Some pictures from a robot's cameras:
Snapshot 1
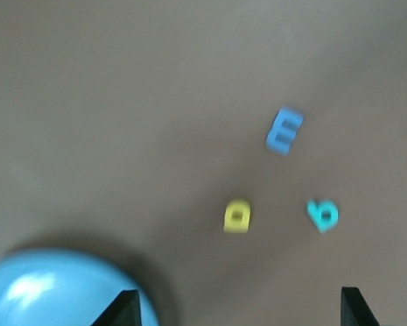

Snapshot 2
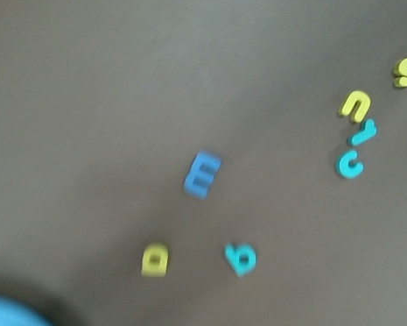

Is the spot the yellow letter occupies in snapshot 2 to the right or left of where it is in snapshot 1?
left

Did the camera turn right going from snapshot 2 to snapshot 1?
no

